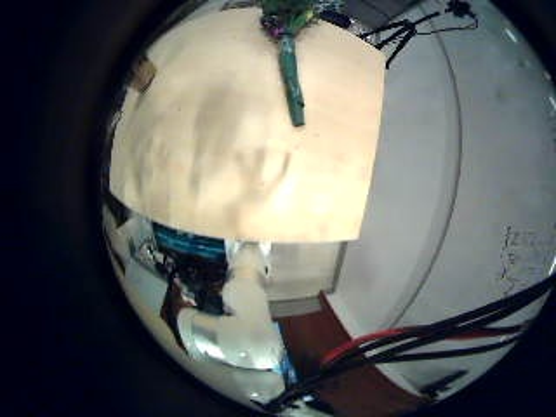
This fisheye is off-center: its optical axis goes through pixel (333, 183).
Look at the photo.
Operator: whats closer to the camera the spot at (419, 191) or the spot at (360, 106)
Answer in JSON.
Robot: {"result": "spot at (360, 106)"}
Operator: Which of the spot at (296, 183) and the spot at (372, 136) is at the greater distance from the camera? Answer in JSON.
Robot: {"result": "spot at (372, 136)"}
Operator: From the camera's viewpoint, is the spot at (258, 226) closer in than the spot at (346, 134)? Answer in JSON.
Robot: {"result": true}
